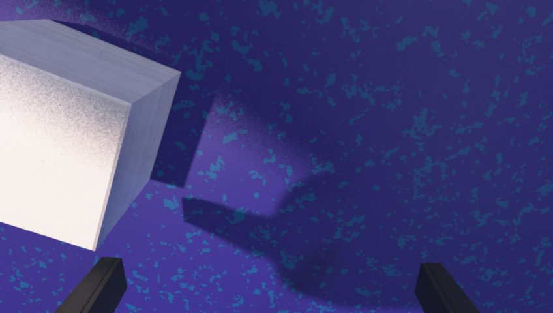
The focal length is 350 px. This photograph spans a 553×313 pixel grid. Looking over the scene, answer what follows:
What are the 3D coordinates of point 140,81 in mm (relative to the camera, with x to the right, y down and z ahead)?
(-36, -20, 93)

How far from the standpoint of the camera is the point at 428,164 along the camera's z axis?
130mm

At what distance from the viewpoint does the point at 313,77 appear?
0.386 ft

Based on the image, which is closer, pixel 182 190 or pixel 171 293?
pixel 182 190

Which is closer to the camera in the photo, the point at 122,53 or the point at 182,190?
the point at 122,53

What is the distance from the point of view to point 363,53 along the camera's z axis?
0.114 metres

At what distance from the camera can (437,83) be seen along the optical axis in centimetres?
11.8

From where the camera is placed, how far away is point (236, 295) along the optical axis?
6.10 inches

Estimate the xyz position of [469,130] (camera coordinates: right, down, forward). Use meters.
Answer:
(0.068, -0.009, 0.124)

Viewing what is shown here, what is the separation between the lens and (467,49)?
113 mm

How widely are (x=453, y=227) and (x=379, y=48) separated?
3.09 inches

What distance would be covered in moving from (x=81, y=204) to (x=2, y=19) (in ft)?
0.235

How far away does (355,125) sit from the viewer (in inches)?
4.88

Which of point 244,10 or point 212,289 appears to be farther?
point 212,289

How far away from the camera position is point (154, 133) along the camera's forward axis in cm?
11.2

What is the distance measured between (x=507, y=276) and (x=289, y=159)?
0.355 ft

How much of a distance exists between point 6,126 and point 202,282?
0.327 feet
